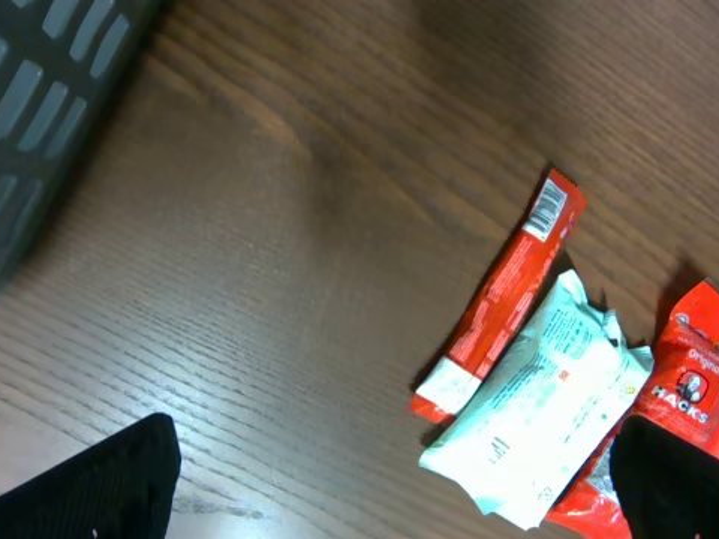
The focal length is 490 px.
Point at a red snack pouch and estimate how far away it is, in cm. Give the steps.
Location: (489, 324)
Edge pixels: (431, 419), (573, 185)
Size in the image = sqrt((573 - 431)**2 + (419 - 185)**2) = 274 px
Physical size ~ 15.4 cm
Distance = focal length * physical size / size in the image = 490 * 15.4 / 274 = 27.5 cm
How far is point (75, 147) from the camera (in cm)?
21.6
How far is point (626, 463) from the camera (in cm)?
8.9
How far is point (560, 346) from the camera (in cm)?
25.8
